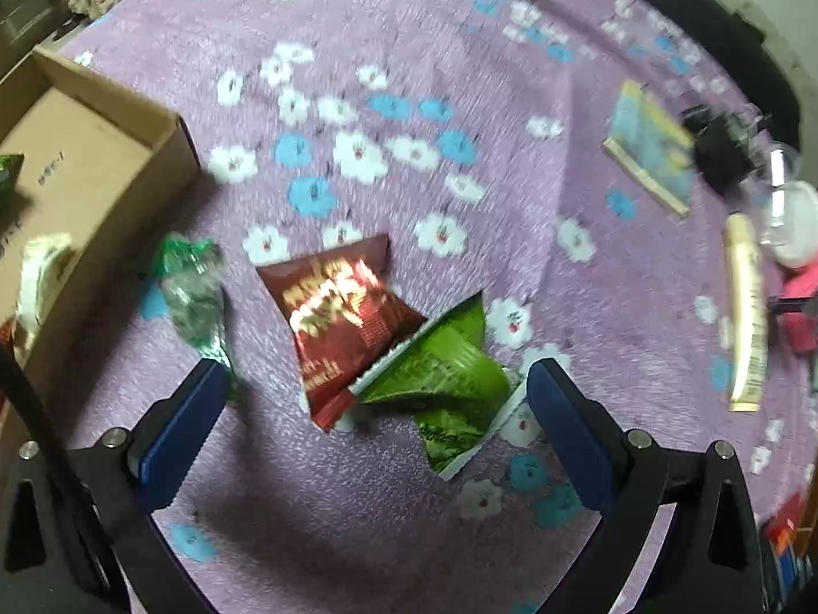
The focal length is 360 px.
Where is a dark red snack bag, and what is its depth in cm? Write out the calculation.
Pixel: (339, 309)
Edges: (295, 347), (408, 305)
Apparent size = sqrt((408 - 295)**2 + (347 - 305)**2) = 121 px
Real size ~ 3.6 cm
Depth = focal length * real size / apparent size = 360 * 3.6 / 121 = 10.7 cm
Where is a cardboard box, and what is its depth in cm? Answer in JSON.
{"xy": [90, 152], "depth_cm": 14.5}
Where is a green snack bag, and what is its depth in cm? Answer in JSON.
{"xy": [447, 373], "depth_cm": 9.9}
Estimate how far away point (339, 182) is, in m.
0.15
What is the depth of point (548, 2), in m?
0.24
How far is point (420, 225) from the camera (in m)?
0.15
